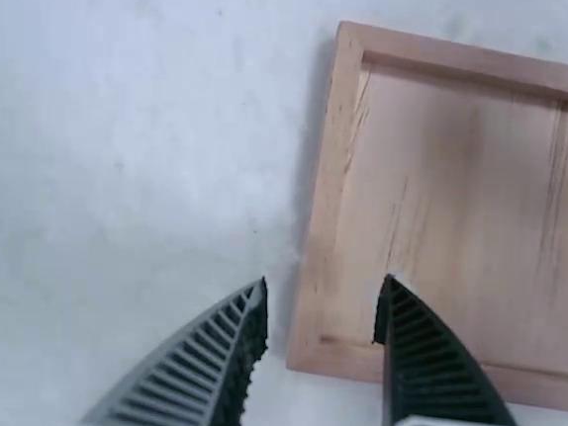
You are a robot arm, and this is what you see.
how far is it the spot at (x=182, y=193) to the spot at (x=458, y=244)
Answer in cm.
9.2 cm

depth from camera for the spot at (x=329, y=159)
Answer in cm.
14.5 cm

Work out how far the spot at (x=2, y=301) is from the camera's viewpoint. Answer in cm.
14.3 cm

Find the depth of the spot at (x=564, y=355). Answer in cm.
14.9 cm

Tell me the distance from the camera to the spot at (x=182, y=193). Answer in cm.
14.6 cm

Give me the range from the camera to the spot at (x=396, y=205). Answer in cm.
14.7 cm

